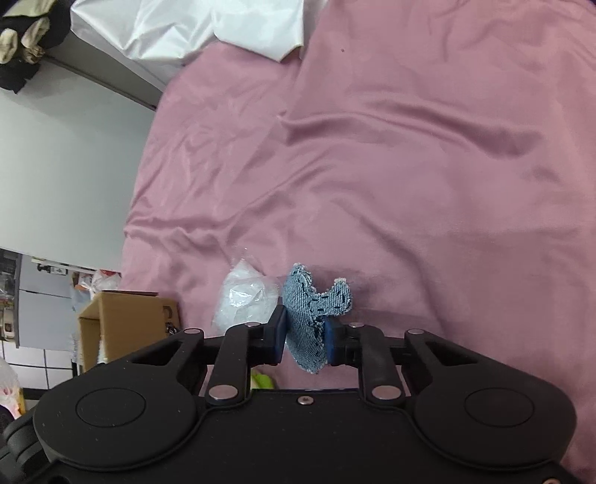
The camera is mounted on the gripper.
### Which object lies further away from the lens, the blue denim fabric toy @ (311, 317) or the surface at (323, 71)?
The surface at (323, 71) is the farther one.

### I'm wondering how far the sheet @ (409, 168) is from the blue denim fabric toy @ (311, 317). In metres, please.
I get 0.105 metres.

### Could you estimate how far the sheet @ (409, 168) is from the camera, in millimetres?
Its depth is about 157 millimetres.

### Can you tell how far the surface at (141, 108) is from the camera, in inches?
Close to 47.6 inches.

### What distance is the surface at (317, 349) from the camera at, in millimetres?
Close to 129 millimetres.

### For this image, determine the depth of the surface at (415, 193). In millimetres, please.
The surface at (415, 193) sits about 151 millimetres away.

